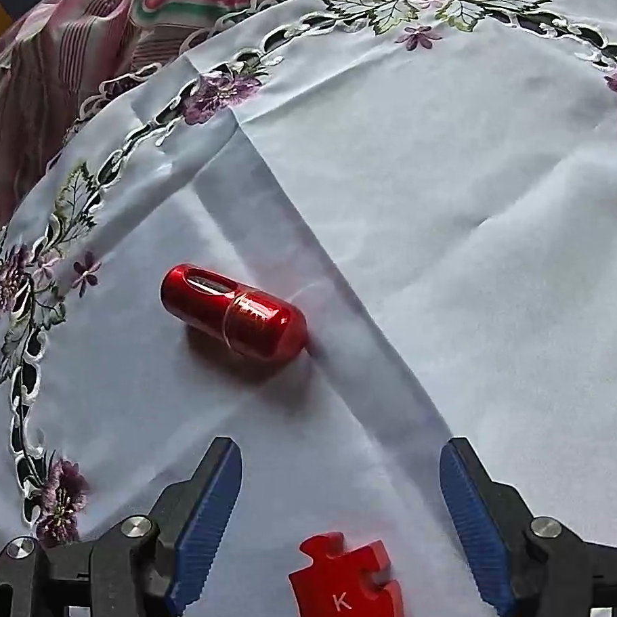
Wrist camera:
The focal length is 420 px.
> To pick up the glossy red metallic capsule-shaped cylinder, how wide is it across, in inches? Answer in JSON.
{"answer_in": 1.0}
> What is the true 3D distance from the flat red jigsaw-shaped plastic tile seen at (347, 599) to the glossy red metallic capsule-shaped cylinder seen at (234, 314), in inches? Answer in JSON.
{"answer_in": 4.3}
> hey which is further back, the flat red jigsaw-shaped plastic tile or the glossy red metallic capsule-shaped cylinder
Answer in JSON.
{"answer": "glossy red metallic capsule-shaped cylinder"}
